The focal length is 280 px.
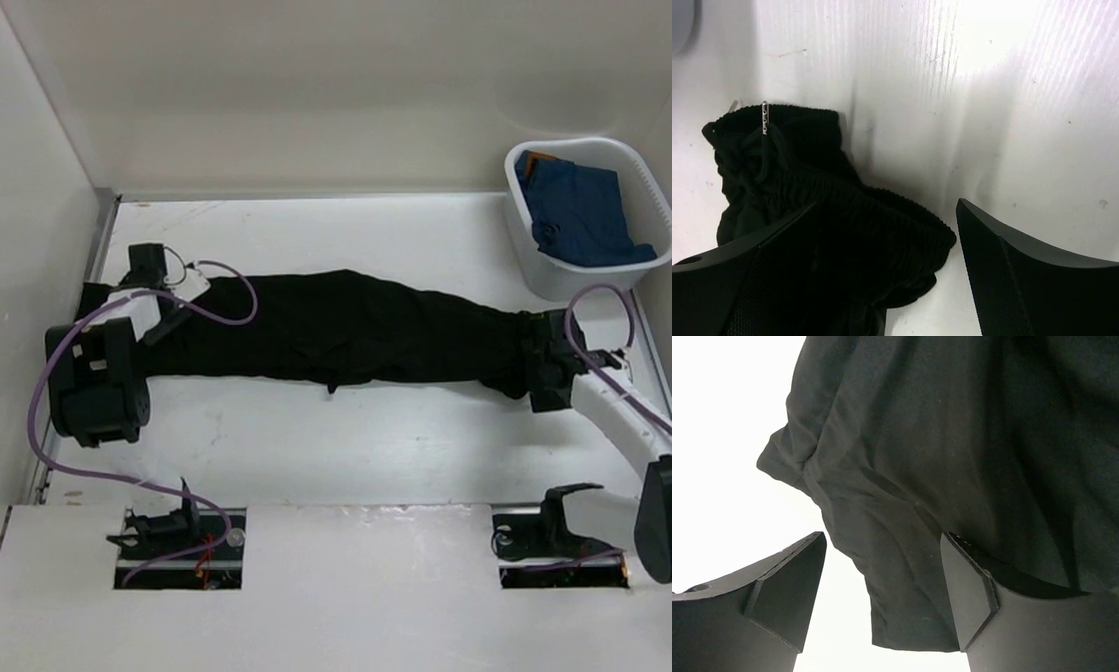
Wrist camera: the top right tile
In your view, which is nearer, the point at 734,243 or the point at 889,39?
the point at 734,243

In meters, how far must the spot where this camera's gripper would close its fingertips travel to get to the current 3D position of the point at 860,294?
0.050

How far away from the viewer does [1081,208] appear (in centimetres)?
14.7

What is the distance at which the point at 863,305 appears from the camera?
5.96 inches

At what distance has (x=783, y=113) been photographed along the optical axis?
190mm

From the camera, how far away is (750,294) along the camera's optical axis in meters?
0.079

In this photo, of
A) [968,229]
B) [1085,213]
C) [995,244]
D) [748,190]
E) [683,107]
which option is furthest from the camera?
[683,107]

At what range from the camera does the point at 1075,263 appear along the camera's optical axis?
64 millimetres

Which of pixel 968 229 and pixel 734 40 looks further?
pixel 734 40

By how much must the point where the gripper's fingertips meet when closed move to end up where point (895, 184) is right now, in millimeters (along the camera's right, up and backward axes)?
(4, 10, -44)

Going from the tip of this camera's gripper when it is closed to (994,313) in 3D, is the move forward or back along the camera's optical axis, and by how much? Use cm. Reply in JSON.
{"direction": "back", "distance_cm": 5.6}

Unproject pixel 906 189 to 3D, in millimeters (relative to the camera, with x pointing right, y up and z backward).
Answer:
(7, -13, -191)

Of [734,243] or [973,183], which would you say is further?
[973,183]

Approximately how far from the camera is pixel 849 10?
159 millimetres

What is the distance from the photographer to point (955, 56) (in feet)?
0.473

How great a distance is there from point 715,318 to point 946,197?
0.138 metres

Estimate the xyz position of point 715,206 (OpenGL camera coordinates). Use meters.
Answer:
(-0.208, -0.041, -0.312)

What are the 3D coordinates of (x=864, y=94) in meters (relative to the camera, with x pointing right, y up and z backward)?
(-0.021, 0.048, -0.175)

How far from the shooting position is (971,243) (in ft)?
0.392

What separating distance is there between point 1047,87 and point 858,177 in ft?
0.432

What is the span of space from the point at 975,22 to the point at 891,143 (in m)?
0.083

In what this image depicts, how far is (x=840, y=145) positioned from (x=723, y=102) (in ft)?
0.409

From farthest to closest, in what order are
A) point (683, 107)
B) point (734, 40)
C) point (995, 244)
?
point (683, 107) → point (734, 40) → point (995, 244)

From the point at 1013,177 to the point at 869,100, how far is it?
99 mm

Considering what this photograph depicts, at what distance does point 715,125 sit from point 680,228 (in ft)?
0.963

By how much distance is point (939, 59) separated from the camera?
0.486ft

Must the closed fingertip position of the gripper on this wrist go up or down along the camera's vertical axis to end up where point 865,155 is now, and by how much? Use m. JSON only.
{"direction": "up", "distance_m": 0.030}
